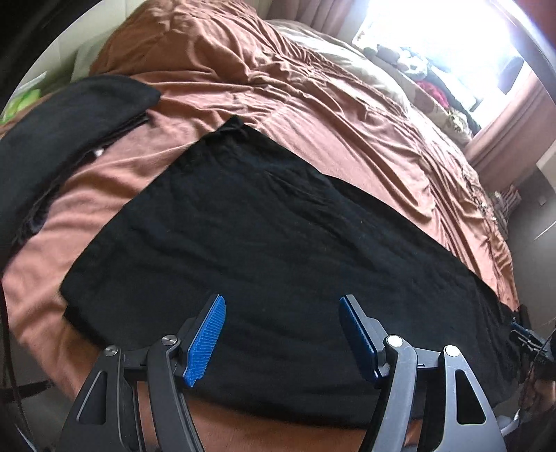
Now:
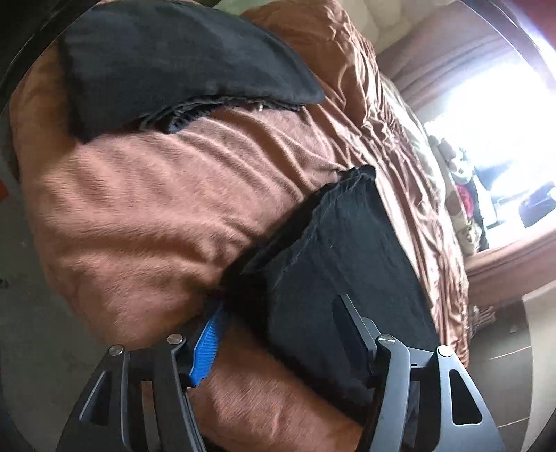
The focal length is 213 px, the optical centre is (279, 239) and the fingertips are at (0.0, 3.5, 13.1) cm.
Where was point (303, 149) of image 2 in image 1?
[141, 158]
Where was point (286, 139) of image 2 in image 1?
[120, 164]
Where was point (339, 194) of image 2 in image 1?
[174, 175]
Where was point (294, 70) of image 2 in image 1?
[113, 97]
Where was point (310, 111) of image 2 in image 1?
[160, 110]
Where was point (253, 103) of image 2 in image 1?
[86, 156]
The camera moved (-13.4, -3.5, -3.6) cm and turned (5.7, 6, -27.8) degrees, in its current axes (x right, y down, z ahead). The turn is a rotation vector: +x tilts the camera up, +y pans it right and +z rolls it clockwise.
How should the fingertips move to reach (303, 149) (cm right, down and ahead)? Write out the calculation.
Match in image 1: (141, 158)
Lens distortion: too large to triangulate
Depth ~ 20.7 cm
Right of the camera ~ 2.4 cm
Down from the camera ~ -9.4 cm
Offset = (right, down, depth) - fingertips = (2.4, -9.4, 20.7) - (0.0, 3.5, 13.1) = (2.4, -12.9, 7.6) cm
Between the fingers? no
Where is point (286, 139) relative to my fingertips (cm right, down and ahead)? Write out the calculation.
Match in image 1: (120, 164)
Lens distortion: too large to triangulate
Depth ~ 19.3 cm
Right of the camera ~ 0.7 cm
Down from the camera ~ -9.8 cm
Offset = (right, down, depth) - fingertips = (0.7, -9.8, 19.3) - (0.0, 3.5, 13.1) = (0.7, -13.3, 6.2) cm
Between the fingers? no
